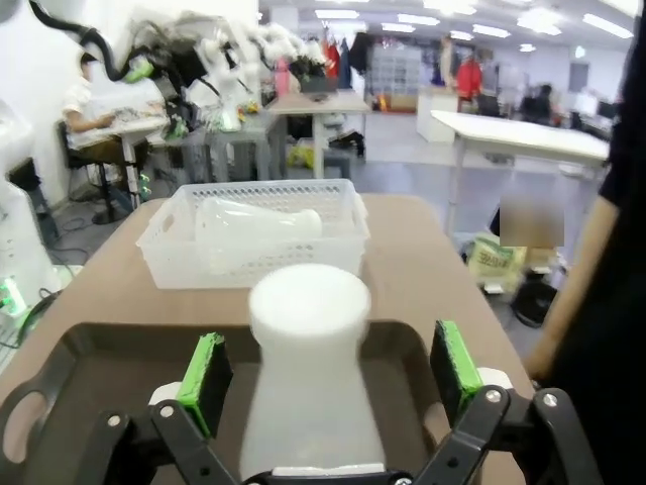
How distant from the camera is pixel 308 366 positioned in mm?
139

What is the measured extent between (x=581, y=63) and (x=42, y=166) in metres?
7.889

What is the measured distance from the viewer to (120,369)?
1.064ft

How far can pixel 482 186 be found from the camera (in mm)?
3459

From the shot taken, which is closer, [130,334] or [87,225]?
[130,334]

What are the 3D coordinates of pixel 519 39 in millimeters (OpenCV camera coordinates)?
(3371, -3663, 4916)

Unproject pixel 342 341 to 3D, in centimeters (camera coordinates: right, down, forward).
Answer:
(0.7, 3.4, 13.7)

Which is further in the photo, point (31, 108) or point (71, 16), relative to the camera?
point (31, 108)

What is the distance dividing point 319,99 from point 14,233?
2.233 meters

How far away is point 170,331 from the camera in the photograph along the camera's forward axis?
0.348 m

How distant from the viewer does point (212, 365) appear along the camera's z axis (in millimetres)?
118

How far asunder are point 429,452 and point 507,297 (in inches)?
68.09

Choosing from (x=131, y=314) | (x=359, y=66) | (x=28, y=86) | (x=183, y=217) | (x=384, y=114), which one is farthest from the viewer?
(x=384, y=114)

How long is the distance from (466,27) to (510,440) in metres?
6.665

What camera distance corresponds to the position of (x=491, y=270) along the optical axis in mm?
1691

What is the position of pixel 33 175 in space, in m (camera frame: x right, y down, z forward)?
(-2.243, -0.597, 2.151)

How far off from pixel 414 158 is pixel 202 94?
2732 mm

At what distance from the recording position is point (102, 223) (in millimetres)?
2715

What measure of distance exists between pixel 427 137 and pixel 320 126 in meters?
3.614

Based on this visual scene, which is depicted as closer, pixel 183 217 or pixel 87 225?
pixel 183 217

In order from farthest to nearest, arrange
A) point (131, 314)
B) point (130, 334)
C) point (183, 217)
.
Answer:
point (183, 217)
point (131, 314)
point (130, 334)

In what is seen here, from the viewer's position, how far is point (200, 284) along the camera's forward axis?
449 mm

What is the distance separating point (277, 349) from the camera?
0.138 m
